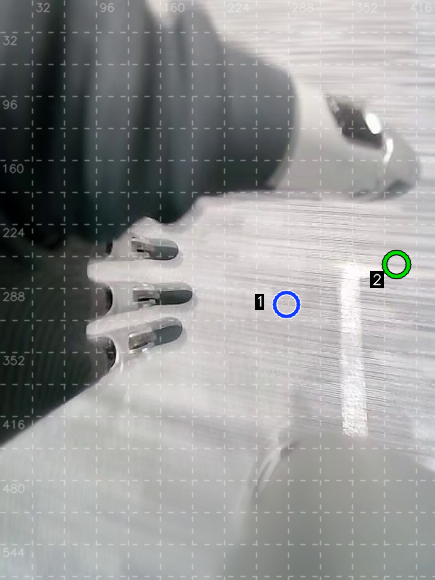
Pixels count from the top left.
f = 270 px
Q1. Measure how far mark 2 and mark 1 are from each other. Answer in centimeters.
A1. 24.6 cm

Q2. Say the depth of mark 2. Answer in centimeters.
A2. 56.1 cm

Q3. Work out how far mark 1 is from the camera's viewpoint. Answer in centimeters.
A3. 53.9 cm

